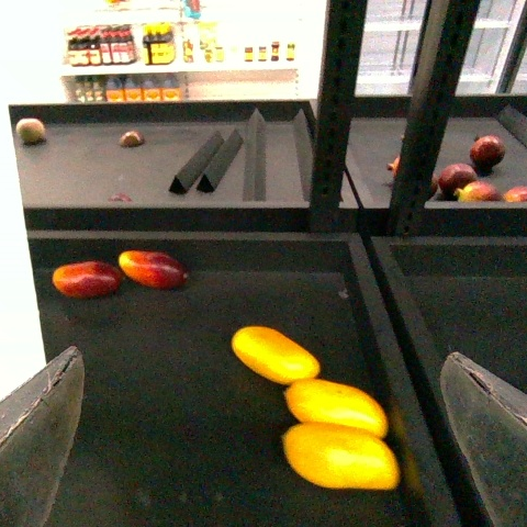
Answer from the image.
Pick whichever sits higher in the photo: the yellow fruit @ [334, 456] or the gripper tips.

the gripper tips

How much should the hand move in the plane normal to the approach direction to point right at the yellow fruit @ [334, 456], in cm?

right 10.9, then down 34.7

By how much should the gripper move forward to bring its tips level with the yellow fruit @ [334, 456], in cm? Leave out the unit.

23.4

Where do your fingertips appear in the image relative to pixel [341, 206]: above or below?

below

